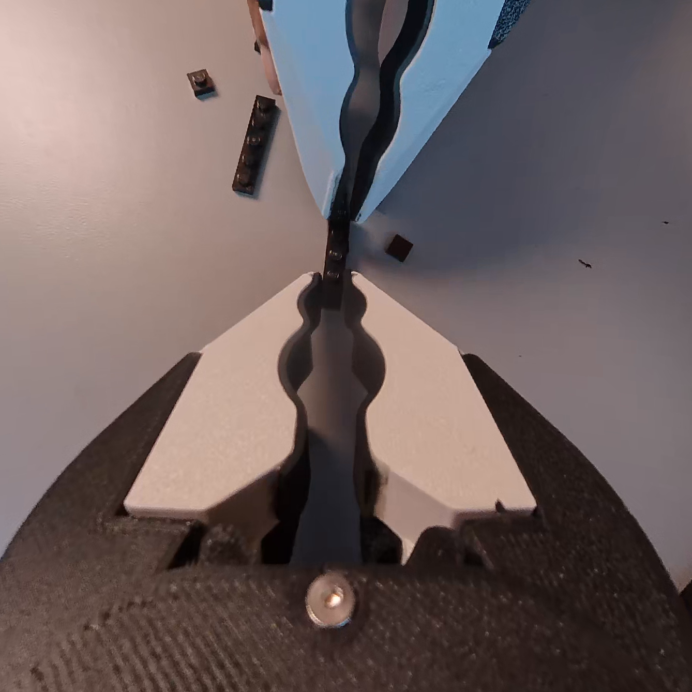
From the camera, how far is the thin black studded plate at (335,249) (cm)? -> approx. 15.1 cm
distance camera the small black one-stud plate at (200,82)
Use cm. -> approx. 15.1 cm
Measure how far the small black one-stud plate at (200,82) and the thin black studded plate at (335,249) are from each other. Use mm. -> approx. 84 mm
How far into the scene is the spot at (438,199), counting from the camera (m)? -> approx. 0.169 m
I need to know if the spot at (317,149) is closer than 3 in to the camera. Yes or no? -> no
